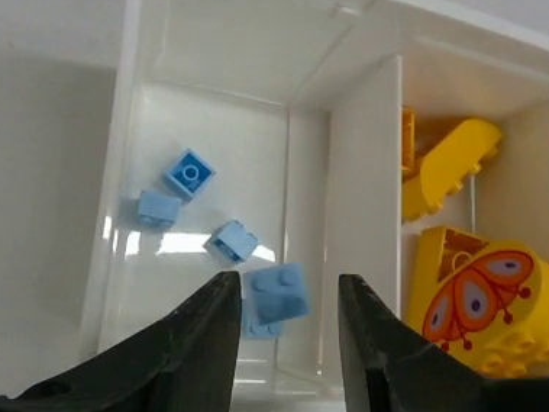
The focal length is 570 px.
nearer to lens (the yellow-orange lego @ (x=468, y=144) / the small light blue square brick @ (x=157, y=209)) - the small light blue square brick
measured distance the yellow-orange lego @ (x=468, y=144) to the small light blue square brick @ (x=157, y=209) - 15cm
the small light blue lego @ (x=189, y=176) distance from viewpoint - 25cm
